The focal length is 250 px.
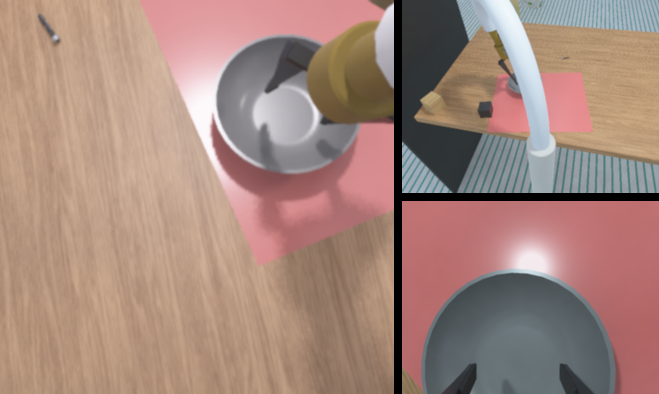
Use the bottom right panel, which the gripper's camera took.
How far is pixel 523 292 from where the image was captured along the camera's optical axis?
7.51 inches

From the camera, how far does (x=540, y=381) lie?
191 millimetres

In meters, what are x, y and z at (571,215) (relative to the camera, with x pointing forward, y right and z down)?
(0.211, 0.034, -0.068)

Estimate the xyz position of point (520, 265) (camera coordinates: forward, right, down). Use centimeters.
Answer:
(21.3, -0.9, -2.8)

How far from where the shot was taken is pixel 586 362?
177mm

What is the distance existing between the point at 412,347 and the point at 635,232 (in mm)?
212

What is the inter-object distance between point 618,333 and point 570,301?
4.8 centimetres

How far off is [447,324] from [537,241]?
0.329 feet

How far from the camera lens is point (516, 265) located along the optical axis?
0.214 m

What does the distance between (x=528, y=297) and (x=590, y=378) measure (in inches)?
2.87

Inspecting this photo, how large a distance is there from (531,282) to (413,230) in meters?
0.139

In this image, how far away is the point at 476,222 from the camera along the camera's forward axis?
227 millimetres

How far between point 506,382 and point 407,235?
16.9 cm

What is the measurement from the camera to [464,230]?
22.8cm

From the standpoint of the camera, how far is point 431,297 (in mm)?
224

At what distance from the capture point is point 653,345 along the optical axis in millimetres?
184

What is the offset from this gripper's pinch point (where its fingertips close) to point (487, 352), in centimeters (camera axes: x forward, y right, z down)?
(4.5, -2.7, -0.1)

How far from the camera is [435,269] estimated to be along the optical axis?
0.747ft

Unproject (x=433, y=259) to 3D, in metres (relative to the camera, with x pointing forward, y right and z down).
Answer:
(0.230, -0.091, -0.036)
